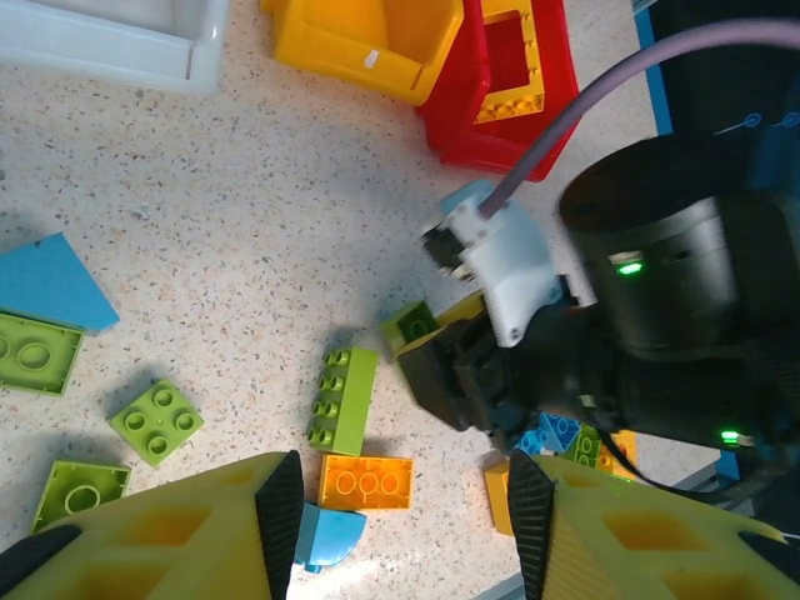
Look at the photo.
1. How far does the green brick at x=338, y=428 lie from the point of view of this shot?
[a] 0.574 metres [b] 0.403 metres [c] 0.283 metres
c
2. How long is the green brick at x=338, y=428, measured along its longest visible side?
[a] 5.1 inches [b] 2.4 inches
b
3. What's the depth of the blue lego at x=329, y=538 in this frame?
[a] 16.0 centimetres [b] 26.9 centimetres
b
